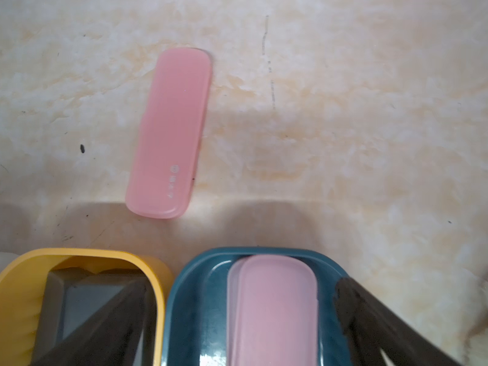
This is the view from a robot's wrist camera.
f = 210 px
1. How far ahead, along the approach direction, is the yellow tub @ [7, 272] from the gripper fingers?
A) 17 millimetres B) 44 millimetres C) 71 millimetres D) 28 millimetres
C
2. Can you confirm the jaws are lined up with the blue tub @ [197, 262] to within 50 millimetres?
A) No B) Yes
A
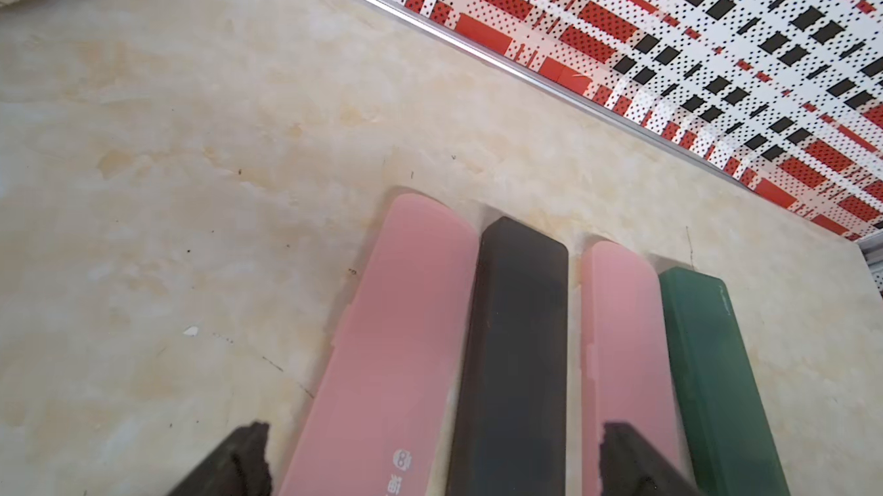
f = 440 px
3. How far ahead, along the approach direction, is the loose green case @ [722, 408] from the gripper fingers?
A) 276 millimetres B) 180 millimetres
B
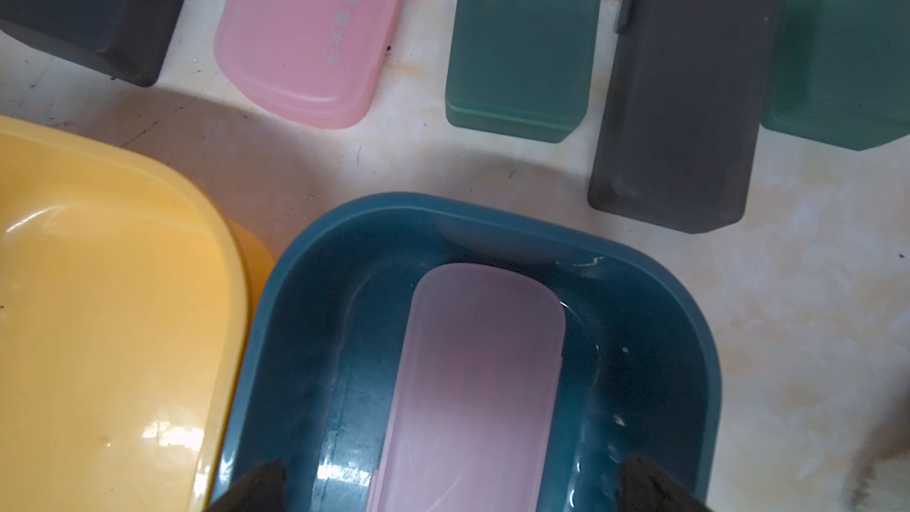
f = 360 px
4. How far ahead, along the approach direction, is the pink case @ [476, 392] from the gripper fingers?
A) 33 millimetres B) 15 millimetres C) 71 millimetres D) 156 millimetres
C
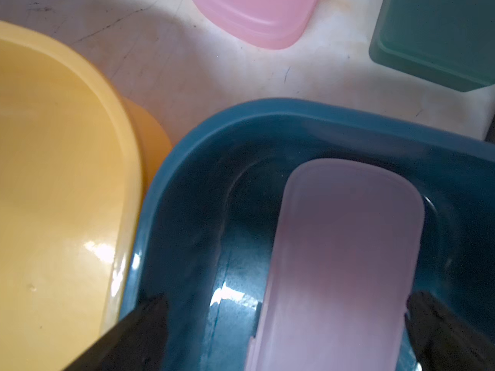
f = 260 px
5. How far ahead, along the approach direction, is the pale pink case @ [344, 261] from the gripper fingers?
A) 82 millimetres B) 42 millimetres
B
